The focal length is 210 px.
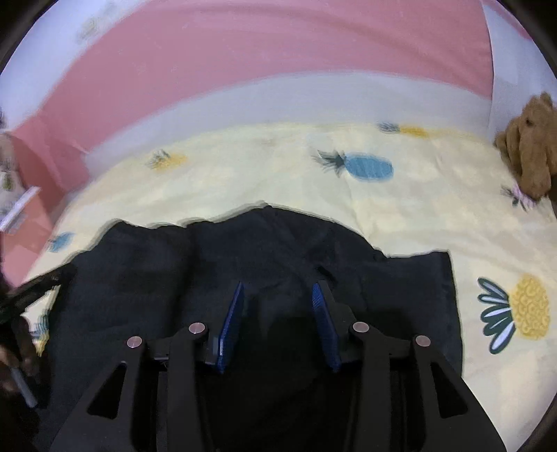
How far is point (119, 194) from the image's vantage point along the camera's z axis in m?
0.481

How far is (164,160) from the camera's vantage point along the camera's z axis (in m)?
0.572

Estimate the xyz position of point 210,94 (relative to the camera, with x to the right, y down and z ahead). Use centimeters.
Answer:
(-19.4, -41.0, 51.4)

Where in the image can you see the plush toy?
(529, 153)

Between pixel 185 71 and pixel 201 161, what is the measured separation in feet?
1.010

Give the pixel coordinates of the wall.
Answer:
(278, 45)

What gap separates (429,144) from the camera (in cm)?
44.3

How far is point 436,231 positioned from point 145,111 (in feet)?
2.768

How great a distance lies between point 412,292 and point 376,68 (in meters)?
0.604

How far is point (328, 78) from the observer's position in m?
0.461

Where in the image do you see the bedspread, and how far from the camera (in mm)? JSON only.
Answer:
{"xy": [434, 216], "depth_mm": 269}

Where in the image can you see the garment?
[208, 264]

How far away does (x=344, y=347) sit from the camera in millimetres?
66

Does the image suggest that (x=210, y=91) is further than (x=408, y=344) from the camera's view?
Yes

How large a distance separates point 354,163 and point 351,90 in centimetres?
26.6

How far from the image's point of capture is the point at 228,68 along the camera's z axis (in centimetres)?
45.8

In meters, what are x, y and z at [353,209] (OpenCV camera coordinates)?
(0.116, -0.037, 0.310)

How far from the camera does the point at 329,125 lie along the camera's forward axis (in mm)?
545

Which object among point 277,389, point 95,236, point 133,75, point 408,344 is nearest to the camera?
point 408,344

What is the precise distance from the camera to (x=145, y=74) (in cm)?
44.8
